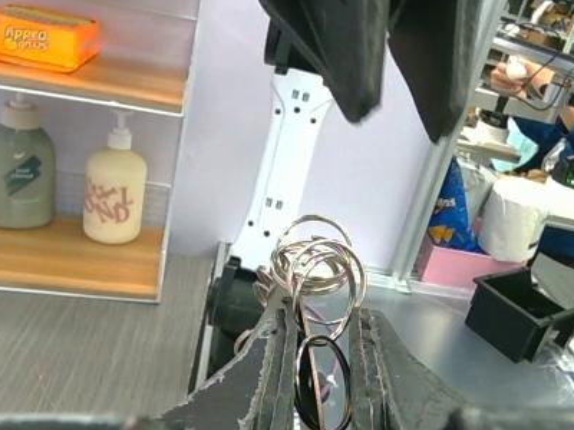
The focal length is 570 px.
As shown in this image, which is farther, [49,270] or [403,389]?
[49,270]

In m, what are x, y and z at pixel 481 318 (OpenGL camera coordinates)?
(0.284, -0.152, -0.793)

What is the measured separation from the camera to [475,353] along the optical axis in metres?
0.76

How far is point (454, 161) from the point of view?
0.85m

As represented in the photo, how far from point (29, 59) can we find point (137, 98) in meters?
0.13

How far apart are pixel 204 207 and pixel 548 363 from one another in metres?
0.56

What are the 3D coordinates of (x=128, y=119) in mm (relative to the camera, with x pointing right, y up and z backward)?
(-215, 130, -805)

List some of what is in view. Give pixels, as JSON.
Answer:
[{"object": "keyring", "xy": [323, 387]}]

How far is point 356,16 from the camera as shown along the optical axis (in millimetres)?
161

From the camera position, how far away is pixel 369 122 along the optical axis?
0.82 meters

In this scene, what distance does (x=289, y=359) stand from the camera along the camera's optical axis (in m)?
0.10

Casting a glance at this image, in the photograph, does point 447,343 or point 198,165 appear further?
point 198,165

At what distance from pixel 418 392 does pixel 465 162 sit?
0.86 metres

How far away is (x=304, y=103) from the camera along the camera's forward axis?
52.6cm

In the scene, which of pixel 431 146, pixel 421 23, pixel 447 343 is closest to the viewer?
pixel 421 23

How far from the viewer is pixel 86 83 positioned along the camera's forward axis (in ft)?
2.06

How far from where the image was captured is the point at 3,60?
25.24 inches

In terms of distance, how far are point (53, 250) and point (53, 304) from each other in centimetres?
10.8
